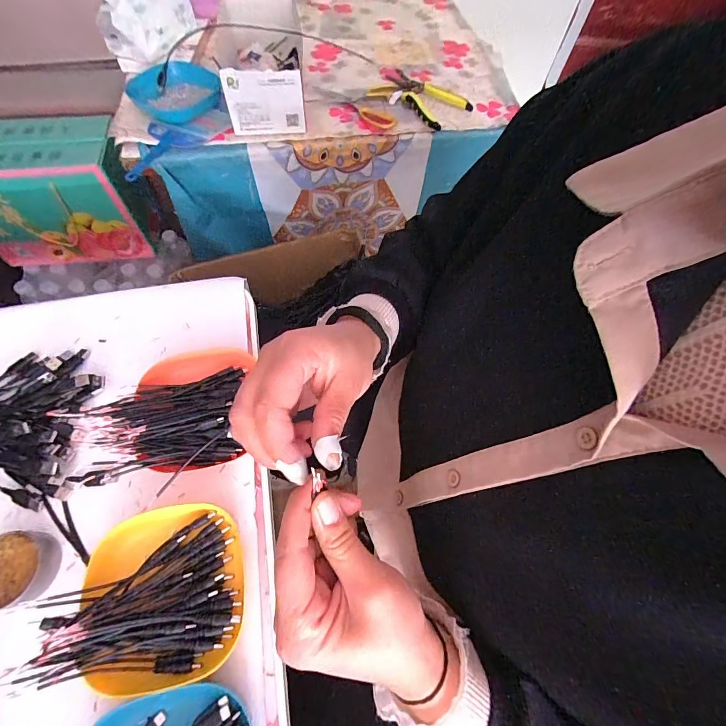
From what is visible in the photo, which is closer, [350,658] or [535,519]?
[350,658]

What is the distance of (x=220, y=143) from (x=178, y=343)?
371 millimetres

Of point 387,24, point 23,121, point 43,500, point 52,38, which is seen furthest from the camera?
point 387,24

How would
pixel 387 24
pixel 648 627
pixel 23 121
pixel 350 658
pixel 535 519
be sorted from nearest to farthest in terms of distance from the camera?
pixel 350 658 < pixel 648 627 < pixel 535 519 < pixel 23 121 < pixel 387 24

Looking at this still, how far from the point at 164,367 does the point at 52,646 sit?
10.19 inches

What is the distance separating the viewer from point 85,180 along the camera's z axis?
682 mm

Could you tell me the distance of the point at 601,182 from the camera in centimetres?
18.7

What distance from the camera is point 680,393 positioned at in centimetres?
16.5

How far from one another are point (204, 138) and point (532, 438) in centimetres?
67.4

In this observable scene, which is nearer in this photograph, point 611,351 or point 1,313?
point 611,351

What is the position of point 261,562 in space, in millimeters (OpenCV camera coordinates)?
(-100, 195, 358)

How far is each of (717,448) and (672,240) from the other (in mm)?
82

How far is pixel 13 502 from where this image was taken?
0.377 m

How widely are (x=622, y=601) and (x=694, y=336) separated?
18.1cm

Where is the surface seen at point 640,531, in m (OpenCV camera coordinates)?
(0.192, 0.116, 0.252)

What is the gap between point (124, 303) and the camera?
1.588 feet

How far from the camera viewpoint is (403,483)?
333mm

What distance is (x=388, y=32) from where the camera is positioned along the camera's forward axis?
0.786 metres

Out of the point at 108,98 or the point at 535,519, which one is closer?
the point at 535,519

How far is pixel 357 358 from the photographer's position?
9.66 inches

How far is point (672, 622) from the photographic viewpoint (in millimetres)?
217

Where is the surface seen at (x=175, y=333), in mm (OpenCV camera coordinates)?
(-240, -37, 465)

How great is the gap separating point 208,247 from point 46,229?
1.086 ft
